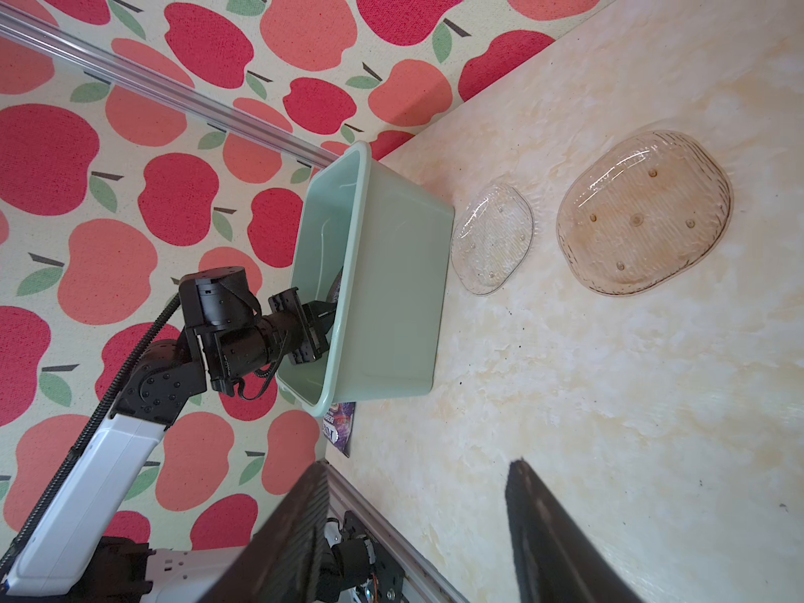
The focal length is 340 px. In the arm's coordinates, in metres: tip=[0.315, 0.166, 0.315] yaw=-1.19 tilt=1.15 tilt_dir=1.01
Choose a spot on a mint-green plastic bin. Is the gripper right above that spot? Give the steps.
Mint-green plastic bin: pixel (375, 227)
Going straight down, the gripper lands at: (717, 441)
Gap right in the picture ≈ -0.271 m
Gap up in the picture ≈ 0.254 m
Picture right, in the arm's axes = (cos(yaw), sin(yaw)) = (cos(-1.19), sin(-1.19)) = (0.372, -0.928)
Picture up, in the arm's axes = (-sin(yaw), cos(yaw)) = (0.928, 0.372)
Move = gap right × picture right + gap up × picture up = -0.271 × (0.372, -0.928) + 0.254 × (0.928, 0.372) = (0.135, 0.346) m
Goal = tip + move = (0.315, 0.166) + (0.135, 0.346) = (0.450, 0.512) m
Distance to move = √(0.135² + 0.346²) = 0.371 m
Lined up (within 0.02 m)? 0.371 ≥ 0.02, so no
